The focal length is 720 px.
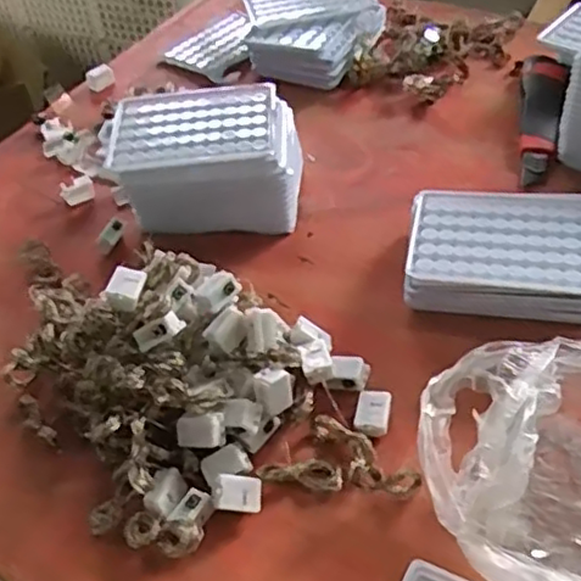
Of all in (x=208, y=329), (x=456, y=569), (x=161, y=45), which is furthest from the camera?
(x=161, y=45)

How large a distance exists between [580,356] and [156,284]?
10.14 inches

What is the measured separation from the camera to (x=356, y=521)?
408 millimetres

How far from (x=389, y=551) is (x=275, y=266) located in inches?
9.20

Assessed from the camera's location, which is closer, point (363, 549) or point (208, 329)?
point (363, 549)

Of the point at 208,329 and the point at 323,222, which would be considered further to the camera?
the point at 323,222

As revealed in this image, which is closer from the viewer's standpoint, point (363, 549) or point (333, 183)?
point (363, 549)

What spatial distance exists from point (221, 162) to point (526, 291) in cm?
23.5

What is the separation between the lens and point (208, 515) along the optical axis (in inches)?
16.12

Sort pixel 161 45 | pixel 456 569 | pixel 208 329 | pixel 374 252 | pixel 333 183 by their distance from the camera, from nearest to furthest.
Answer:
pixel 456 569 → pixel 208 329 → pixel 374 252 → pixel 333 183 → pixel 161 45

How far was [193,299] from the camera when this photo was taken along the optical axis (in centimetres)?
46.4

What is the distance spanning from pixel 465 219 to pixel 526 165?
13.4cm

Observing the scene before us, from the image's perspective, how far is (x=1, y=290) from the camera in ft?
1.828

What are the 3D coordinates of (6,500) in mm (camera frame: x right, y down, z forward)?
(-171, 126, 427)

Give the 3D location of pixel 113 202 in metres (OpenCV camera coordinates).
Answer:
(-0.153, -0.076, 0.622)

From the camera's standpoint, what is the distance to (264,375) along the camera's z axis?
0.425 meters

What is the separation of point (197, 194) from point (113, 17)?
83.7 cm

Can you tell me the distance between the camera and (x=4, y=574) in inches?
15.72

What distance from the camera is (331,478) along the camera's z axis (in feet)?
1.387

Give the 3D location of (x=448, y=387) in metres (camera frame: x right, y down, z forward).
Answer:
(0.093, 0.057, 0.422)

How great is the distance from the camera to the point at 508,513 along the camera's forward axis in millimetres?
402

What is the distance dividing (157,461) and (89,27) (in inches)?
42.10

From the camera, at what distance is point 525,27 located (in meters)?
0.781
